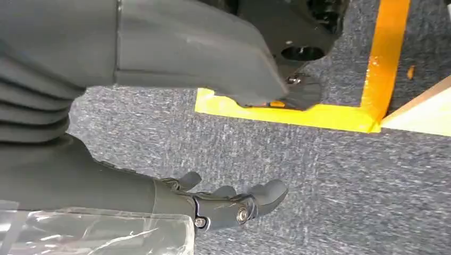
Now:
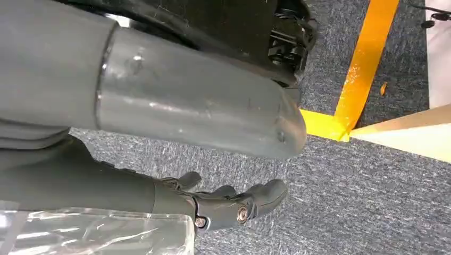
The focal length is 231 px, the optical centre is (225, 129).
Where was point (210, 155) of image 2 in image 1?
[232, 162]
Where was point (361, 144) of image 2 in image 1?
[395, 133]
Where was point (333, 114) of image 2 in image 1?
[358, 105]
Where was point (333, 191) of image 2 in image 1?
[370, 188]
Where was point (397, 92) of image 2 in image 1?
[427, 74]
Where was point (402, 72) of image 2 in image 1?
[429, 53]
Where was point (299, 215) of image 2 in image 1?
[335, 219]
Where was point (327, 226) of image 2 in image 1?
[369, 228]
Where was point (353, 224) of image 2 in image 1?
[399, 224]
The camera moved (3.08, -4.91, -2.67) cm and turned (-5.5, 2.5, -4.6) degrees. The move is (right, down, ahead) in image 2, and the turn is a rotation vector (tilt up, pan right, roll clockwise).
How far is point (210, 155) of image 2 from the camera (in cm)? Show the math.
In image 1: (232, 162)
Lens distortion: small
Corrected for the turn = (232, 162) rotated by (5.5, -2.5, 4.6) degrees = (220, 140)
Shift in y = 140 - 155 = -15 px
Pixels from centre = 140 - 129 = 11 px
Depth = (focal length * move down - pixels from centre * move ahead) / shift = (231 * (-4.91) - 11 * (-2.67)) / (-15) = (-1134.21 - (-29.37)) / (-15) = -1104.84 / (-15) = 73.7 cm
